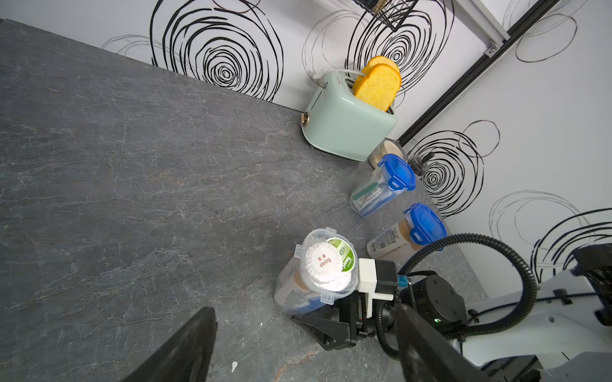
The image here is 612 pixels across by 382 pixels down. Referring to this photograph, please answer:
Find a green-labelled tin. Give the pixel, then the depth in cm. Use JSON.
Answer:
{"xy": [345, 253], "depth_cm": 26.2}

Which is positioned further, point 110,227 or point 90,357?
point 110,227

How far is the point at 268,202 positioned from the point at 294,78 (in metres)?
0.39

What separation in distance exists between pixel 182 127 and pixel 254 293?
0.34 metres

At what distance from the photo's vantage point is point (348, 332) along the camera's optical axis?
10.99 inches

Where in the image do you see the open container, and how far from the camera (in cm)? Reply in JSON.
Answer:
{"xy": [284, 287], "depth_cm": 30.2}

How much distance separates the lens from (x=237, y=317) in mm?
306

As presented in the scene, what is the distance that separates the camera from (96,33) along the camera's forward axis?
44.8 centimetres

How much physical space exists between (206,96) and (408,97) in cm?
69.2

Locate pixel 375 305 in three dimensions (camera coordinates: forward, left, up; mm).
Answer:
(309, -104, -151)

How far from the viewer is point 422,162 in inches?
25.01

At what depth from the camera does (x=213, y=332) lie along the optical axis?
9.3 cm

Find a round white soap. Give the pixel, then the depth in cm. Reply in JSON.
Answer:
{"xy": [325, 265], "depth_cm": 25.0}

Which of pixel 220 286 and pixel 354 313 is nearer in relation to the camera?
pixel 354 313

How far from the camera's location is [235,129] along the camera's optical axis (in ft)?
1.65

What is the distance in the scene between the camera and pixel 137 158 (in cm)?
35.8

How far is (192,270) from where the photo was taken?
0.31m

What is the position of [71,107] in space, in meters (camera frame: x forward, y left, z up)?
(0.351, 0.382, 0.133)

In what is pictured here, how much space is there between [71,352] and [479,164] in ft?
3.30
